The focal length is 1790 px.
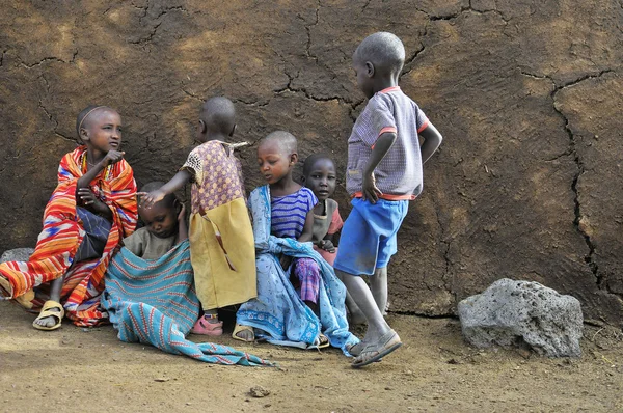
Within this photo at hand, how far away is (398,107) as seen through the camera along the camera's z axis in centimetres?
837

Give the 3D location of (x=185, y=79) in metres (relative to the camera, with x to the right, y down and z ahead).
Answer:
(-0.76, -0.76, 10.77)

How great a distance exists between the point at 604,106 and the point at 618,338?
4.37 ft

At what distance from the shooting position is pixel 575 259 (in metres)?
10.0

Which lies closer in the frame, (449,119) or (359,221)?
(359,221)

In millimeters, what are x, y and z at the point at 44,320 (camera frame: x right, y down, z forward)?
(-1402, 596, 9406)

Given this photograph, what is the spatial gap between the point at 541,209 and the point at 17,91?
128 inches

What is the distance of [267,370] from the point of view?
8289 millimetres

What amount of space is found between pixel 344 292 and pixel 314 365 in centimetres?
126

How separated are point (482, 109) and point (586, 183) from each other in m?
0.73

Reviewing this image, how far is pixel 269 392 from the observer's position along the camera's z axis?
7.50m

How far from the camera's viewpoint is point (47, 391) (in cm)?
712

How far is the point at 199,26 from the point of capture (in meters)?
10.8

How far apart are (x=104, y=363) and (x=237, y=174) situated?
6.88 ft

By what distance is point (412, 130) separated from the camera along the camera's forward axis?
28.3 ft

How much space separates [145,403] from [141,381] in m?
0.58

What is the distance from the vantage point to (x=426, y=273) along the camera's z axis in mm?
10398

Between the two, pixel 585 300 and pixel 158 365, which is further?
pixel 585 300

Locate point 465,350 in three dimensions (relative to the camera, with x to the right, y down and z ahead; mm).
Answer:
(801, 747, 9320)

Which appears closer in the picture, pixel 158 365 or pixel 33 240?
pixel 158 365

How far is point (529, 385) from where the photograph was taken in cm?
817
